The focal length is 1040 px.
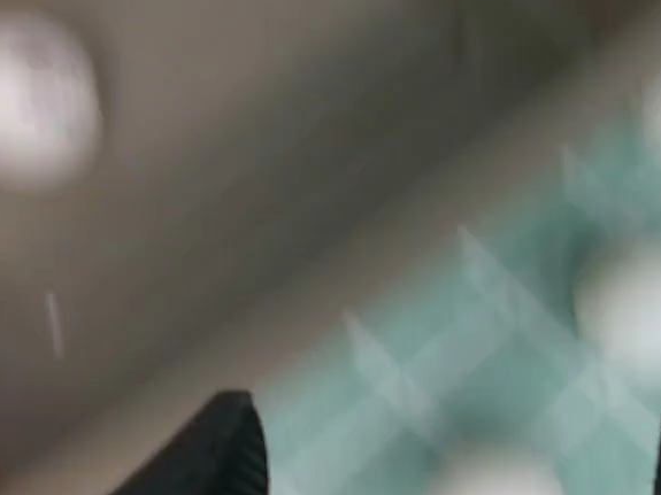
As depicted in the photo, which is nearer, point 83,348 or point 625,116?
point 625,116

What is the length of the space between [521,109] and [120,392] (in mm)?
163

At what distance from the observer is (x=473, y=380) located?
0.326 meters

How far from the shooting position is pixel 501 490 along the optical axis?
30.6 cm

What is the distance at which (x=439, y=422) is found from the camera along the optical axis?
32.1 cm

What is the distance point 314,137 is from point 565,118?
0.365 ft

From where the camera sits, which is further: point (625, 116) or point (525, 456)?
point (525, 456)

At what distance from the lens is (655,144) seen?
13.84 inches

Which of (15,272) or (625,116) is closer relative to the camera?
(625,116)

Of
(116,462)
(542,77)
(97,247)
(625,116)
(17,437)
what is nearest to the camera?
(116,462)

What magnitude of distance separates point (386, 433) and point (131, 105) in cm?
13.8

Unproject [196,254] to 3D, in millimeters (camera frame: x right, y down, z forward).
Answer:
(-42, 2, 334)

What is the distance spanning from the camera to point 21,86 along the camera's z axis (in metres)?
0.330

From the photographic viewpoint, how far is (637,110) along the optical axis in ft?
0.884

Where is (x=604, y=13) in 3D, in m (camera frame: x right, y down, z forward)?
(0.093, -0.080, 0.345)

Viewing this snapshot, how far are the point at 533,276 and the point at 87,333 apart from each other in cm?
14.1

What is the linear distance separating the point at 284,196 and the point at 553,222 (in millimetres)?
91

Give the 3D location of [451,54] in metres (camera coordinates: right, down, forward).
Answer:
(0.043, -0.069, 0.367)

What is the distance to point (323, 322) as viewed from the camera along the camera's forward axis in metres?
0.241

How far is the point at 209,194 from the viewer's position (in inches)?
13.47

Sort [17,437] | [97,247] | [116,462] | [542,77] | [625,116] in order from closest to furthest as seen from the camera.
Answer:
[116,462], [625,116], [17,437], [97,247], [542,77]

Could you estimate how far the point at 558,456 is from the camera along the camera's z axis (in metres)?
0.319

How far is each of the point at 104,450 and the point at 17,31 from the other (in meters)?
0.179
